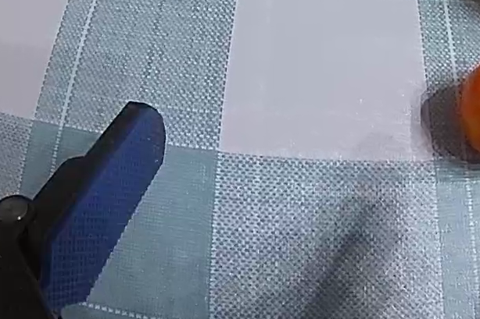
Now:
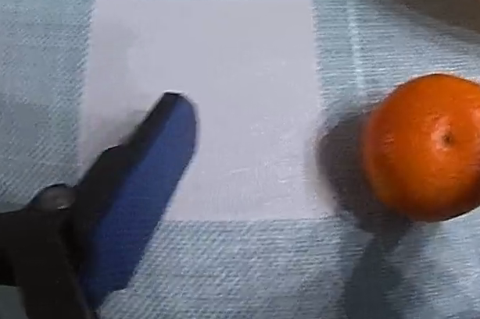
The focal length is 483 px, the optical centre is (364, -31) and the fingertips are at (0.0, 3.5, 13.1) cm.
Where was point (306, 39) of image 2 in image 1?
[412, 28]
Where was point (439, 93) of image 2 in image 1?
out of view
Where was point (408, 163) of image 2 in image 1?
out of view
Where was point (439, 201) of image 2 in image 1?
out of view
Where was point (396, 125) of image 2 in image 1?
out of view
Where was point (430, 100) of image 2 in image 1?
out of view
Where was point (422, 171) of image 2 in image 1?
out of view
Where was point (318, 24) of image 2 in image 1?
[421, 17]
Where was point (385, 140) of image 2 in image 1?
[479, 92]
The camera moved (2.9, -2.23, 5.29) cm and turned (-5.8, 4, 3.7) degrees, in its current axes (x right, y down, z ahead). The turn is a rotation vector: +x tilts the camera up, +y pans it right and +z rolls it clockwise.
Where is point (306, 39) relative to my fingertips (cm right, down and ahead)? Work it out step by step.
Match in image 1: (412, 28)
Lens distortion: small
Without the rotation = (412, 28) rotated by (5.8, -4, -3.7) degrees = (380, -23)
Disparity in x = 380 − 306 = 74 px
Pixels from centre = 380 − 364 = 16 px
Depth = (focal length × move right − pixels from centre × move ahead) / disparity = (483 × 2.9 − 16 × 5.29) / 74 = (1400.7 − 84.64) / 74 = 1316.06 / 74 = 17.8 cm
Right of the camera = (x − centre x) × depth / focal length = (306 − 364) × 17.8 / 483 = -2.1 cm
Down from the camera = (y − centre y) × depth / focal length = (39 − (-31)) × 17.8 / 483 = 2.6 cm
From the fingertips = (right, down, depth) − fingertips = (-2.1, 2.6, 17.8) − (0.0, 3.5, 13.1) = (-2.1, -0.9, 4.7) cm
Is that point where the fingertips would close? no
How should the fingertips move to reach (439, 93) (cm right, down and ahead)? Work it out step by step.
Match in image 1: out of view, so can't triangulate
Depth by eye ≈ 13.6 cm
Right of the camera = (x − centre x) × depth / focal length = (439 − 364) × 13.6 / 483 = 2.1 cm
Down from the camera = (y − centre y) × depth / focal length = (93 − (-31)) × 13.6 / 483 = 3.5 cm
From the fingertips = (right, down, depth) − fingertips = (2.1, 3.5, 13.6) − (0.0, 3.5, 13.1) = (2.1, 0.0, 0.5) cm
Is that point where the fingertips would close? maybe
